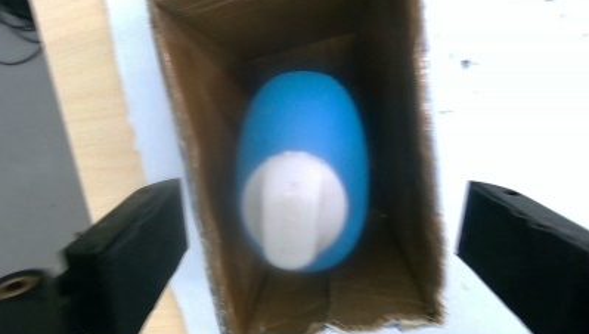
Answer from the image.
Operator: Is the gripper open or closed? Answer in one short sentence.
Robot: The gripper is open.
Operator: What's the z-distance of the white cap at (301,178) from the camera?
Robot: 9.4 cm
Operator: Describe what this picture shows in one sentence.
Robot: A blue, rounded object with a white round part at one end sits inside an open brown cardboard box, with dark gripper fingers on either side.
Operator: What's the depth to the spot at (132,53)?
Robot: 30.4 cm
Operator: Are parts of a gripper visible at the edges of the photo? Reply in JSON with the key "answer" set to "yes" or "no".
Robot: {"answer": "yes"}
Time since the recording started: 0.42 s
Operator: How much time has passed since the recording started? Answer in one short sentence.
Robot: 0.42 s have passed since the recording started.
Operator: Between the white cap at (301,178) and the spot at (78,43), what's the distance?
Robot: 33.7 cm
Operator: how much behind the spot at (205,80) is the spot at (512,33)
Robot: 9.9 cm
